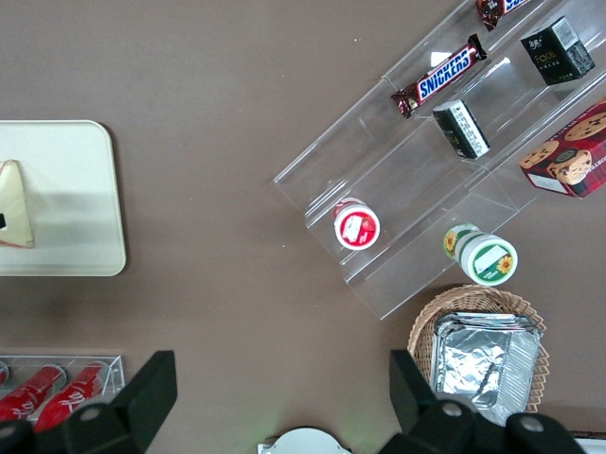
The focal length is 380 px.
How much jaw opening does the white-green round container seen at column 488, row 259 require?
Roughly 4.7 centimeters
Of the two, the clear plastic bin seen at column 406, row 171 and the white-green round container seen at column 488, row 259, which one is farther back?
The clear plastic bin
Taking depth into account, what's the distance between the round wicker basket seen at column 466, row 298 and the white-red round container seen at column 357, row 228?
Roughly 31.6 centimeters
